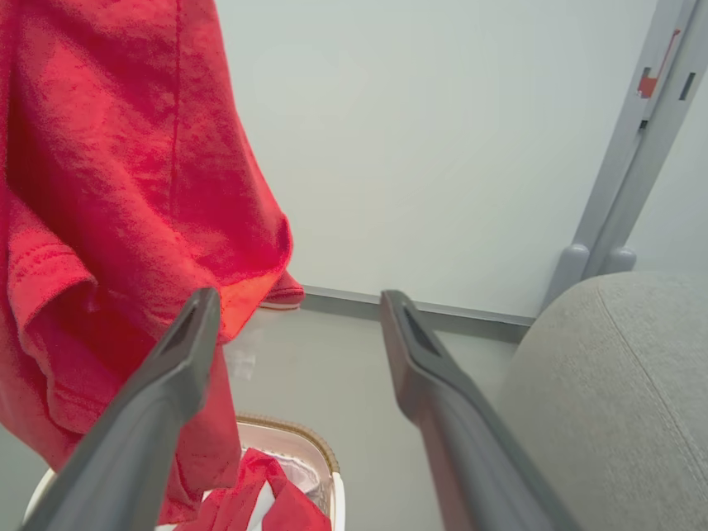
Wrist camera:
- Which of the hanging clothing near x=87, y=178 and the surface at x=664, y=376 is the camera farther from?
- the surface at x=664, y=376
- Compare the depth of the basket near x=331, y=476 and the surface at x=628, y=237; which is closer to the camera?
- the basket near x=331, y=476
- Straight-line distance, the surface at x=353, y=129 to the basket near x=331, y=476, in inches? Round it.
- ~20 inches
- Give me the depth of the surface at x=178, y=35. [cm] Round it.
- ~13 centimeters
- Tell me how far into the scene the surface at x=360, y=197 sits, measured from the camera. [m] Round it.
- ~0.72 meters
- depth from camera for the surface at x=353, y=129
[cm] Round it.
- ~66 centimeters
